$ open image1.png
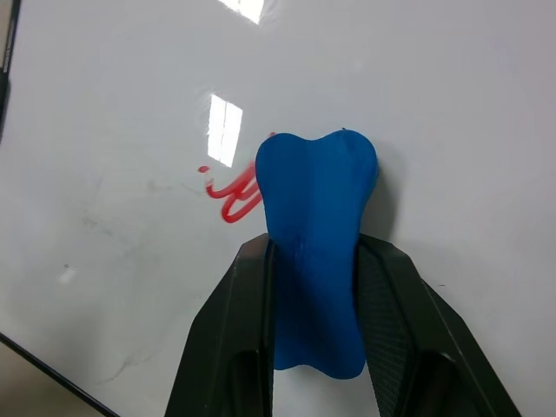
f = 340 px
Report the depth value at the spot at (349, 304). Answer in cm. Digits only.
8.8
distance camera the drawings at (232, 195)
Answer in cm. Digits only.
11.8
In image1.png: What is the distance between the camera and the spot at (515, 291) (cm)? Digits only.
9.2
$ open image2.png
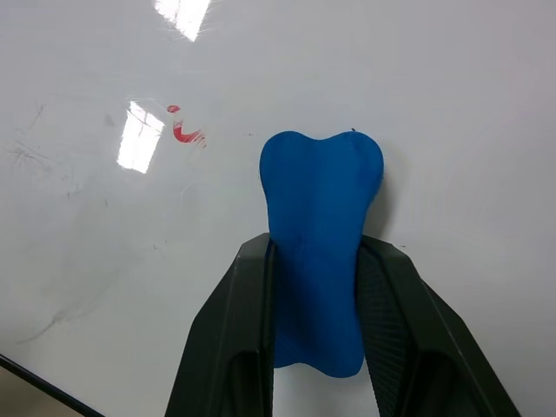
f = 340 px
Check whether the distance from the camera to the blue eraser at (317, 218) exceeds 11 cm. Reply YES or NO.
NO
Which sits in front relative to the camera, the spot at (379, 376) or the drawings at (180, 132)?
spot at (379, 376)
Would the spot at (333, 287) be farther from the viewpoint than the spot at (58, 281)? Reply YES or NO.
NO
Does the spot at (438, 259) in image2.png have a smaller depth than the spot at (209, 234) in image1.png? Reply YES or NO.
YES
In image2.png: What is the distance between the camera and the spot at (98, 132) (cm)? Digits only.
12.0
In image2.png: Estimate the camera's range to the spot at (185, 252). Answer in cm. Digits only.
11.6
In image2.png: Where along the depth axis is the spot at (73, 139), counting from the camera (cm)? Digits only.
12.2
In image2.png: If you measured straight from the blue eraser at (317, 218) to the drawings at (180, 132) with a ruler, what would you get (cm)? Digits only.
5.8
